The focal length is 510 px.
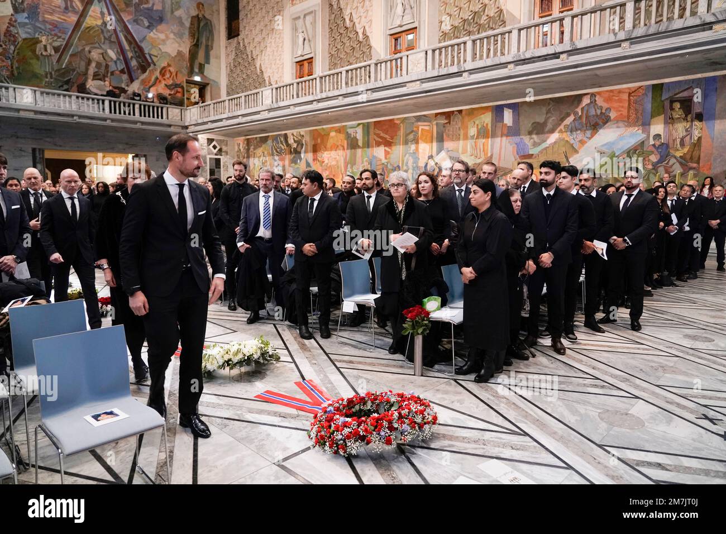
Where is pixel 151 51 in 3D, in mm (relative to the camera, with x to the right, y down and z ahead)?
(-9179, -9348, 22016)

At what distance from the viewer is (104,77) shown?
68.7 feet

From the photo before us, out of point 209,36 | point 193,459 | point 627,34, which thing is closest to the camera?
point 193,459

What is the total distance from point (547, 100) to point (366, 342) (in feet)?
28.7

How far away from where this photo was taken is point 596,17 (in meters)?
10.2

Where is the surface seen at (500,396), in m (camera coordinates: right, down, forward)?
(1.11, 1.05, 4.09)

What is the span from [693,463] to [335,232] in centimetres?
391

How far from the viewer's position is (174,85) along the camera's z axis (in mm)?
22906

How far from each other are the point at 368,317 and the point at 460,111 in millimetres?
8486

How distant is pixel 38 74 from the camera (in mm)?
19359

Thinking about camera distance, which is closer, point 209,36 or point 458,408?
point 458,408

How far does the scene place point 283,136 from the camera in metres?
19.1

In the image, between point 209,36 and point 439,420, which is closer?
point 439,420

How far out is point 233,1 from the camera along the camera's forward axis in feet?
76.3

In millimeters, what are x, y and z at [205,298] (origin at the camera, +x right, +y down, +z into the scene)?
(-1013, 199, 3254)

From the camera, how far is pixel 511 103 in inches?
488

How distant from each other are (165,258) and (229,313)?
13.3 ft

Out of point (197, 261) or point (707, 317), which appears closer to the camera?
point (197, 261)

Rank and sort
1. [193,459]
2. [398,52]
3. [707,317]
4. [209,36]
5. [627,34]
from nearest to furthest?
[193,459], [707,317], [627,34], [398,52], [209,36]

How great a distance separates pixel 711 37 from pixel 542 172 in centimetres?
586

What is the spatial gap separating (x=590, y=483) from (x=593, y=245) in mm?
3585

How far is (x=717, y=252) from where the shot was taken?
1113 cm

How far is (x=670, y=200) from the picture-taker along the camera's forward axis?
9.48 m
